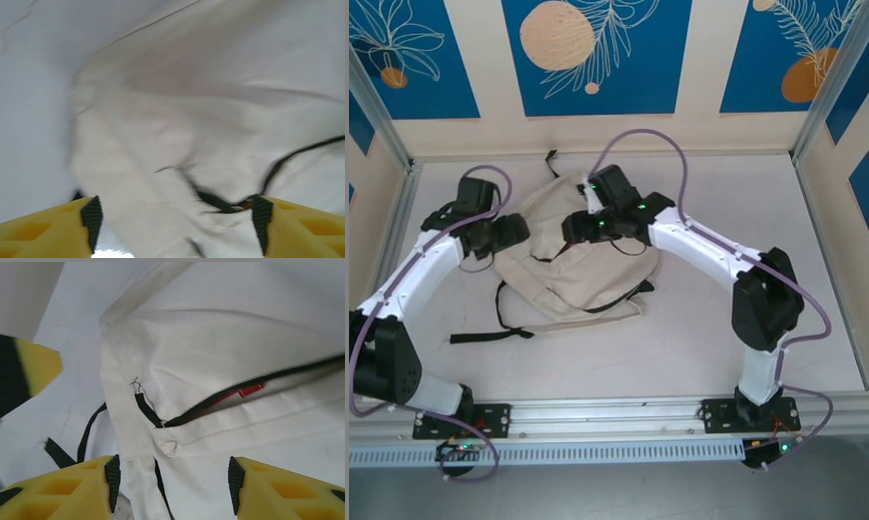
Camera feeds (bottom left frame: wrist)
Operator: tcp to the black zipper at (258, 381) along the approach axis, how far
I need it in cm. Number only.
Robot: 9.7
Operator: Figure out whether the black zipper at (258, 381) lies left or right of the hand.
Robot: right
